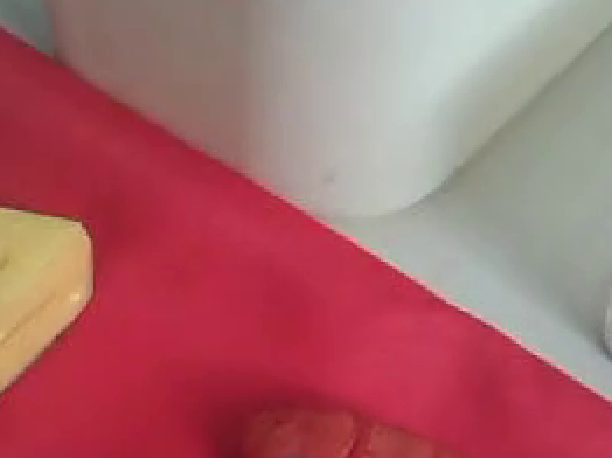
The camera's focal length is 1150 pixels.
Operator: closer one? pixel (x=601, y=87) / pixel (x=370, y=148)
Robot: pixel (x=370, y=148)
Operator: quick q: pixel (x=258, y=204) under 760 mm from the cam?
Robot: yes
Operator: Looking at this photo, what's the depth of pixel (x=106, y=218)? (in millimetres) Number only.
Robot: 343
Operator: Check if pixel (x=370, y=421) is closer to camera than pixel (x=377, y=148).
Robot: yes
